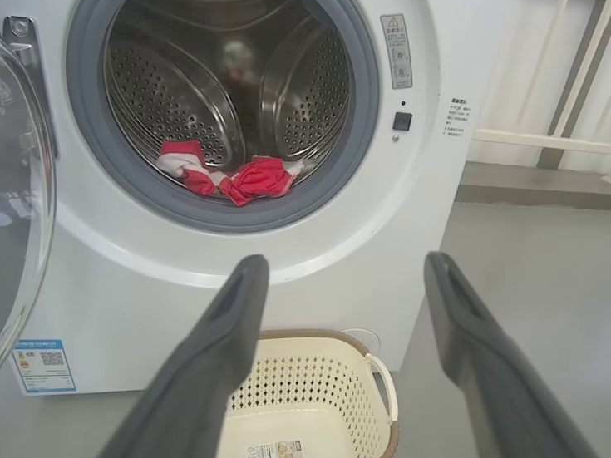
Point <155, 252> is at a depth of 543 millimetres.
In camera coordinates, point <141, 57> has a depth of 708 millimetres.
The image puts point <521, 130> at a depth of 1520 millimetres.
